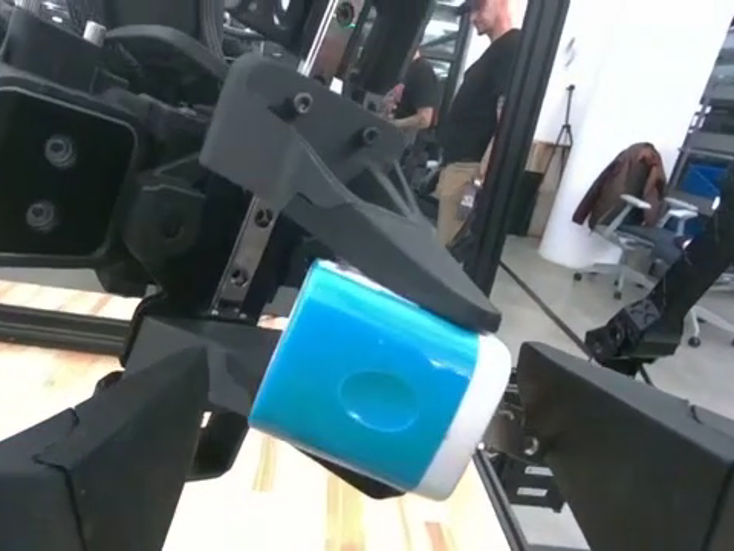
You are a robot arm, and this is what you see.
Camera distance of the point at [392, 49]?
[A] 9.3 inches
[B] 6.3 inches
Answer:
B
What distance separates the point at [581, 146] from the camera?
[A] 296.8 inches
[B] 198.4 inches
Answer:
B
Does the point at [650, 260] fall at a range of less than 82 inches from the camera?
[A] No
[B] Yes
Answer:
A
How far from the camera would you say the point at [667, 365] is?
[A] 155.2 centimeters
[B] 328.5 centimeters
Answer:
B
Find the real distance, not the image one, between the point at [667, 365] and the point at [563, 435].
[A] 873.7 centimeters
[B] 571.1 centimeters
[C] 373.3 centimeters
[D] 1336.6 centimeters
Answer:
C
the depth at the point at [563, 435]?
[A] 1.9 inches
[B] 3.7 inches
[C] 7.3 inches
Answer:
B
